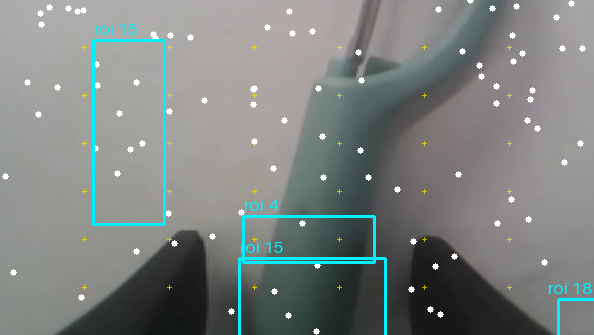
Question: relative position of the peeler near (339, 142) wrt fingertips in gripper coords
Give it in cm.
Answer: Right by 0.5 cm; up by 3.2 cm; forward by 0.3 cm

